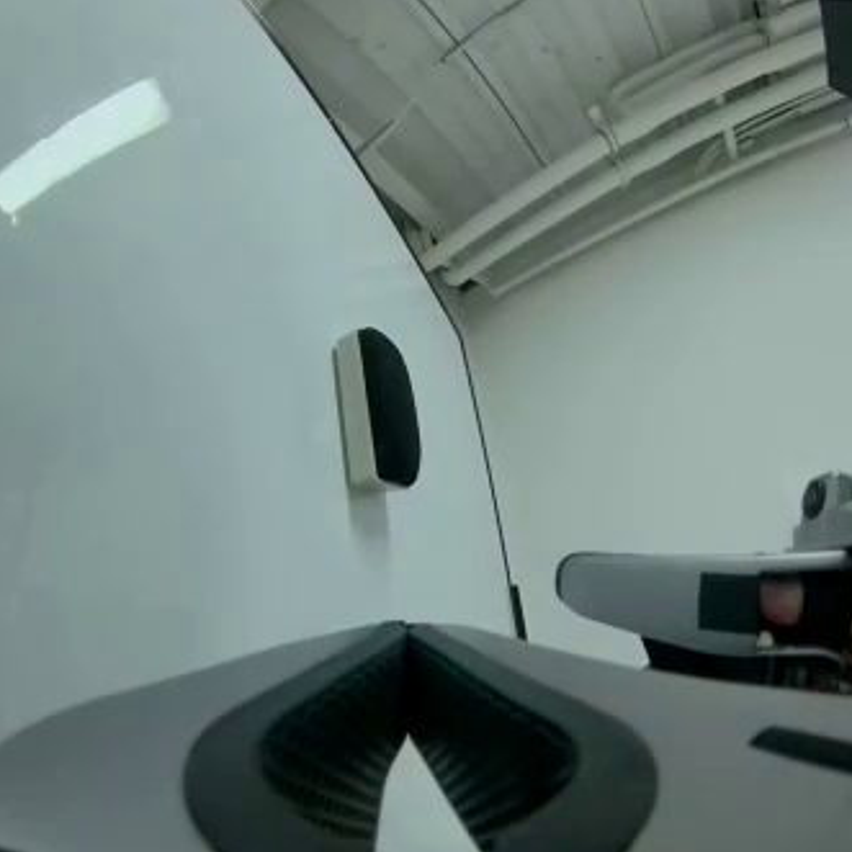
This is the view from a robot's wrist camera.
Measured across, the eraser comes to 5.4 centimeters.
